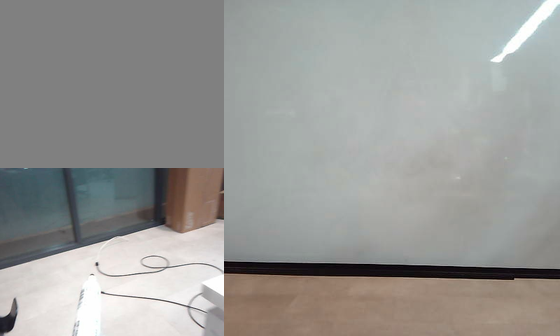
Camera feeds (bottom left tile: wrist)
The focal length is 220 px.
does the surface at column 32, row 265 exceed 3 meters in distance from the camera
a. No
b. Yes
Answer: a
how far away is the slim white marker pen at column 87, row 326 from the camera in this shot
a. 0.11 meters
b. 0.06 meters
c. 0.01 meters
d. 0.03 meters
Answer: a
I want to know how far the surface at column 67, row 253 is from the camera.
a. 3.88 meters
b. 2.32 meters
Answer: b
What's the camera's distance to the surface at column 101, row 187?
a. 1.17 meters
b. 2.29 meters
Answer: b
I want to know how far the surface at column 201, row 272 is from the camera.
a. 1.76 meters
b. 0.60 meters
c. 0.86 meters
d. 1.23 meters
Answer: a
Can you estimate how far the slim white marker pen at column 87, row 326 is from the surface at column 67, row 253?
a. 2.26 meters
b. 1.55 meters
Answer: a
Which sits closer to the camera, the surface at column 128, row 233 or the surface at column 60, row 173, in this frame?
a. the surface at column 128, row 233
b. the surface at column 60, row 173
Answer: b
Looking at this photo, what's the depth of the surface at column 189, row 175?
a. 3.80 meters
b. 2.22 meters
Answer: b
